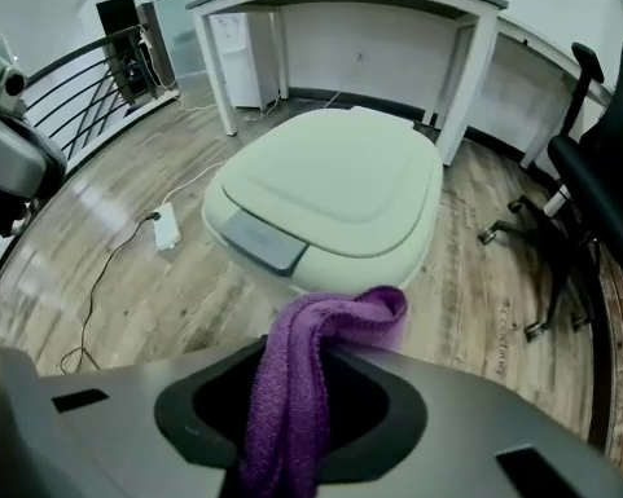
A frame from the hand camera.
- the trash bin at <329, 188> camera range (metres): 0.16
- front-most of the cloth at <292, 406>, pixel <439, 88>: cloth at <292, 406>
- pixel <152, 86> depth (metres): 1.42
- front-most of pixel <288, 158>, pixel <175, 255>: pixel <288, 158>
